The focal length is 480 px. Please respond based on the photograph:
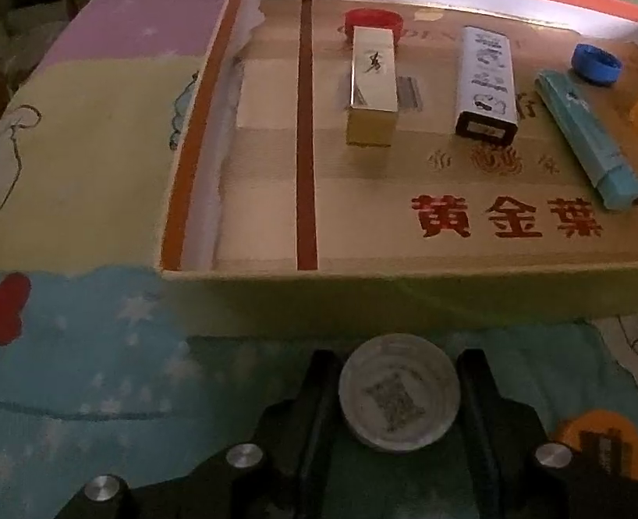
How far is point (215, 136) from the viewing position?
0.171 meters

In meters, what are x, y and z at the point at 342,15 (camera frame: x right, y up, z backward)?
(0.009, 0.138, -0.248)

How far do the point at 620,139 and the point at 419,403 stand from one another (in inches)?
6.88

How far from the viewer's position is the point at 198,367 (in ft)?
0.418

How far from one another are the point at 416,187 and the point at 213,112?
0.264 ft

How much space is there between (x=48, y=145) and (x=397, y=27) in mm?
176

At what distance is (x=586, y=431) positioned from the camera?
0.106 meters

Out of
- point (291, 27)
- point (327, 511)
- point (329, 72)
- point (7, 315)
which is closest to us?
point (327, 511)

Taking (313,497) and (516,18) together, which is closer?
(313,497)

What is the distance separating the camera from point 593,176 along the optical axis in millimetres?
170

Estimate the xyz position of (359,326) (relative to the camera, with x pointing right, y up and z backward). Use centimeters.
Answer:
(1.1, -1.8, -13.0)

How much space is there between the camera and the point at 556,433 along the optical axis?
0.385 ft

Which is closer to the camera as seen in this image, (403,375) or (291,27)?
(403,375)

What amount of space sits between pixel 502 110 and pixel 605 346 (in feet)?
0.339

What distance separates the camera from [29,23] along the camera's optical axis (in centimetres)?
150.2

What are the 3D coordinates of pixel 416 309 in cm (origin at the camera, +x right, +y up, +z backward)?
(2.5, -1.3, -12.4)

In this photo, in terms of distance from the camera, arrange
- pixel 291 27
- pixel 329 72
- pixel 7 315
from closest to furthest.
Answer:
pixel 7 315 → pixel 329 72 → pixel 291 27

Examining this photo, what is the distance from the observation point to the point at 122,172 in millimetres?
169

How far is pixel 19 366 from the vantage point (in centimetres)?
12.2

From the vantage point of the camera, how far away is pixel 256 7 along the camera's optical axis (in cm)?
24.8

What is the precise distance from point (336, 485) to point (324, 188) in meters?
0.099

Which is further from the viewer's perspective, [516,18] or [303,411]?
[516,18]

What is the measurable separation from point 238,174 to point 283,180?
0.66 inches
